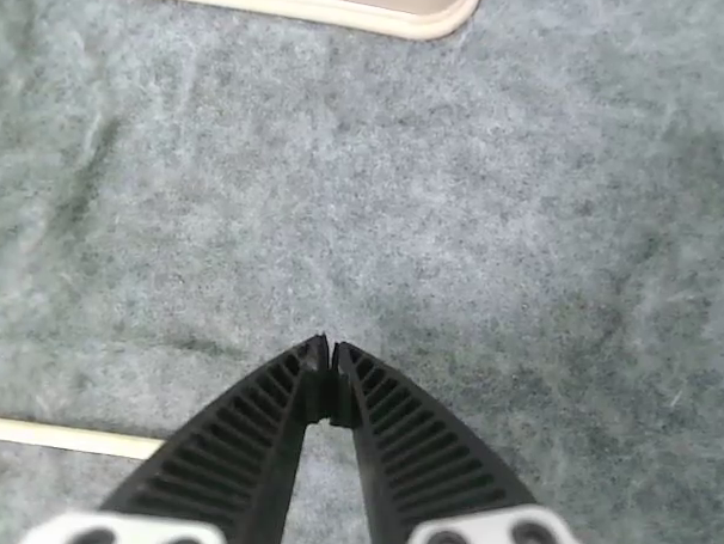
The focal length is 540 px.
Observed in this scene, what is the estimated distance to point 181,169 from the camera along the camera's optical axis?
0.172 metres

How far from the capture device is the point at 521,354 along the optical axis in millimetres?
147

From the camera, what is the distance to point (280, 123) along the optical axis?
17.2cm

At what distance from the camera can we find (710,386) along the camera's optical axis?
0.454ft

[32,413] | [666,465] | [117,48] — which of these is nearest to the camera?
[666,465]

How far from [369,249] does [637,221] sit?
0.077 meters

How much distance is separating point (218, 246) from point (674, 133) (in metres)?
0.139

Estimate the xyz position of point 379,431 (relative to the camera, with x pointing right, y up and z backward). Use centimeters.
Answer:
(0.3, -2.9, -9.7)

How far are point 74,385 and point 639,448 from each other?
6.15 inches

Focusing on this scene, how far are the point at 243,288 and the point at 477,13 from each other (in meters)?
0.115

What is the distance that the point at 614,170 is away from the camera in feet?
0.513

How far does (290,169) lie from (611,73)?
102 millimetres

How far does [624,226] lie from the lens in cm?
15.2

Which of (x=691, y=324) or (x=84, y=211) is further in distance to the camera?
(x=84, y=211)

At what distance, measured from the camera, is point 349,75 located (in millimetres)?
174

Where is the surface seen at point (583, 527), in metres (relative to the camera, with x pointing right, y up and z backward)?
(0.055, -0.064, -0.135)

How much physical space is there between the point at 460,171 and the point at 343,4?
6.7 centimetres

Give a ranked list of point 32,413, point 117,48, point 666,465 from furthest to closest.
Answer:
point 117,48 > point 32,413 > point 666,465

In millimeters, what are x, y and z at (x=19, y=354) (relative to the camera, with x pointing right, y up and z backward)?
(-102, -25, -163)

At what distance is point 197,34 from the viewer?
0.603 ft

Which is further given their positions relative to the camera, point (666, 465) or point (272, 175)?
point (272, 175)

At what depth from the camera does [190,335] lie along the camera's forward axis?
159mm

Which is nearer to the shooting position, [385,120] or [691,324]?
[691,324]
